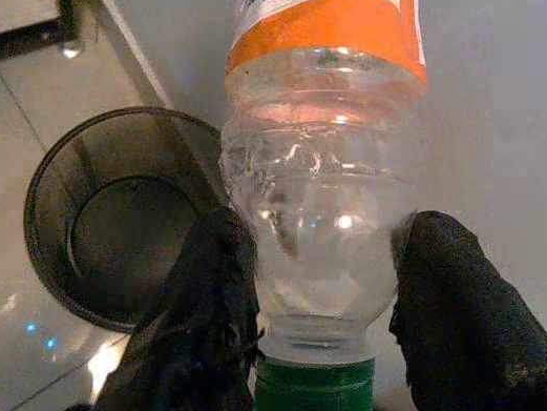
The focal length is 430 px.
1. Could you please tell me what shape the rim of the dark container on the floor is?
The rim of the dark container is round.
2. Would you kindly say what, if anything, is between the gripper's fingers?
The gripper's fingers are around a clear plastic bottle.
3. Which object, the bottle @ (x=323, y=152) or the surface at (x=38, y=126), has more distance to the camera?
The surface at (x=38, y=126).
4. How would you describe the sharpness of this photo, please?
Slightly soft and grainy.
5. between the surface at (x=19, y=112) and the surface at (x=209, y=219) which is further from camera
The surface at (x=19, y=112).
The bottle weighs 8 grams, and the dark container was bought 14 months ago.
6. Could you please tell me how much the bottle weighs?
8 grams
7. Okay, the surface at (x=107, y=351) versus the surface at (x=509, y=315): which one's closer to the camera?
The surface at (x=509, y=315).
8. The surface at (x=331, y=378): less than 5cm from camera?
No.
